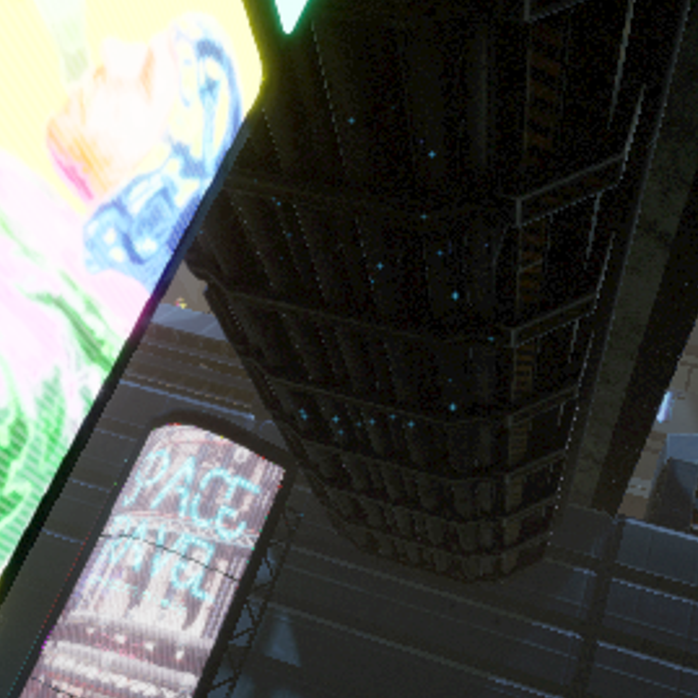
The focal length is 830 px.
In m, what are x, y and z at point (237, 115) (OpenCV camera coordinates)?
(-0.21, -0.43, 1.62)

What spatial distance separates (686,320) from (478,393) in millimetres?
2623

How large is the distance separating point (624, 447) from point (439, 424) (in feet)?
15.7

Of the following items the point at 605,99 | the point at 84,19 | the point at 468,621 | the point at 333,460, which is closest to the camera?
the point at 84,19

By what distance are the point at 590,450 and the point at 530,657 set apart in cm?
310

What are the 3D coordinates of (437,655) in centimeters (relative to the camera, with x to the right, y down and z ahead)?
(131, 451, 1182)

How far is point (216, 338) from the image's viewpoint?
51.2ft

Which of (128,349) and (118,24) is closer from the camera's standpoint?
(118,24)

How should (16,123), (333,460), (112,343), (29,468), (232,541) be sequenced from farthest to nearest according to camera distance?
(232,541)
(333,460)
(112,343)
(29,468)
(16,123)

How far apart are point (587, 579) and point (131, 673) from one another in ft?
22.9

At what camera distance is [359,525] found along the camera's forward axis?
10598 millimetres

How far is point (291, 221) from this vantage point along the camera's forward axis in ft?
17.4

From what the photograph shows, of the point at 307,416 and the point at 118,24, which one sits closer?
the point at 118,24

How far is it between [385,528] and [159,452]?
4.92 m

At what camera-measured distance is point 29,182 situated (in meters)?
1.14

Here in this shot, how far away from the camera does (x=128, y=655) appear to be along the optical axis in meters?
12.6

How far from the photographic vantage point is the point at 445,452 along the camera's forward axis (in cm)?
798

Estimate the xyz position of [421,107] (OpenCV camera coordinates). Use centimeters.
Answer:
(35, -112, 398)

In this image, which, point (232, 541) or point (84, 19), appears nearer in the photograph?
point (84, 19)

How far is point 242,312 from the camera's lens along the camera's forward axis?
6.87 meters

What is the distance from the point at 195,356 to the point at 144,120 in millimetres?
14297

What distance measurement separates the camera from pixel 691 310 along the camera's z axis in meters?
7.70

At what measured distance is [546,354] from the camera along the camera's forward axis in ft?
21.8
